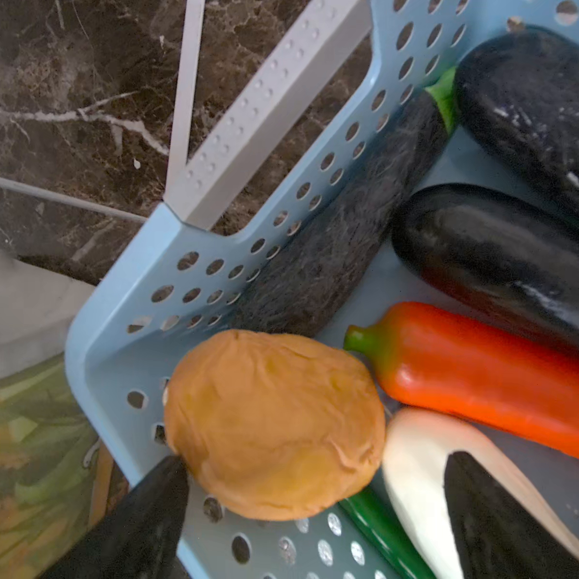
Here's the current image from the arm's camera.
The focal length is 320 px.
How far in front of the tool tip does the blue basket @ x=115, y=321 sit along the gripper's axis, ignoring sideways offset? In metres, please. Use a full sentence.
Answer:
Ignoring sideways offset, the blue basket @ x=115, y=321 is ahead of the fingertips along the approach axis by 0.029 metres.
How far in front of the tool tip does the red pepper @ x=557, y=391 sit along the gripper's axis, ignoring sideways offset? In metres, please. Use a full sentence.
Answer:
Ignoring sideways offset, the red pepper @ x=557, y=391 is ahead of the fingertips along the approach axis by 0.031 metres.
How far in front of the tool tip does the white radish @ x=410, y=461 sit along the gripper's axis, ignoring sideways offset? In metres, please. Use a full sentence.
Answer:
Ignoring sideways offset, the white radish @ x=410, y=461 is ahead of the fingertips along the approach axis by 0.017 metres.
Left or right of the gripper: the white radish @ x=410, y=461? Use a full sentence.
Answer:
From the hand's current position, the white radish @ x=410, y=461 is to the right.
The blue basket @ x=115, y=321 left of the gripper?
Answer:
yes
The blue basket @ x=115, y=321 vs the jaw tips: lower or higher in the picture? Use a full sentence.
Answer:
The blue basket @ x=115, y=321 is higher in the picture.
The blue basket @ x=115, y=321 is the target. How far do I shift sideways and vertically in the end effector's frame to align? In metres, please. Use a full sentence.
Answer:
Aligning the claw with the blue basket @ x=115, y=321 in the gripper's own frame takes 0.065 metres left and 0.031 metres up.
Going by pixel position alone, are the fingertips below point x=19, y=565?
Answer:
No.
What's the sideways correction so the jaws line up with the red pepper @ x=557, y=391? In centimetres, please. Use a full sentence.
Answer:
With respect to the gripper tips, the lateral displacement of the red pepper @ x=557, y=391 is 9.2 centimetres right.
